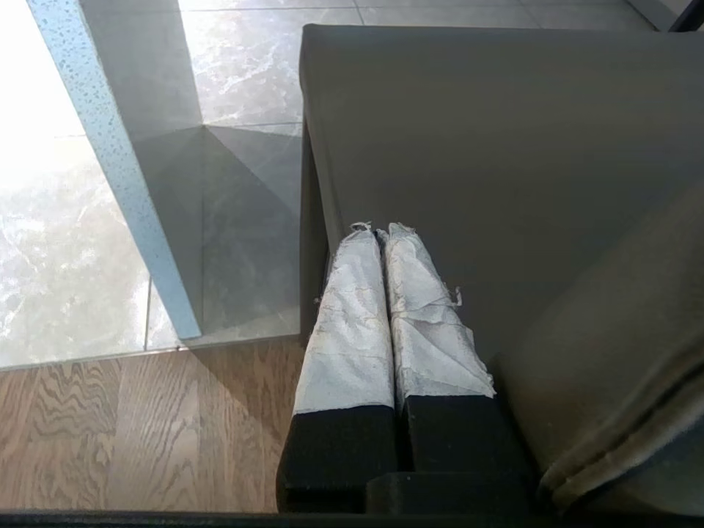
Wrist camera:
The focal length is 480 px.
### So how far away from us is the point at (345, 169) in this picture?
310 mm.

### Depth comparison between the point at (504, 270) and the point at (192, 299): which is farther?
The point at (192, 299).

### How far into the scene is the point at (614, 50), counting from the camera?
449 mm.

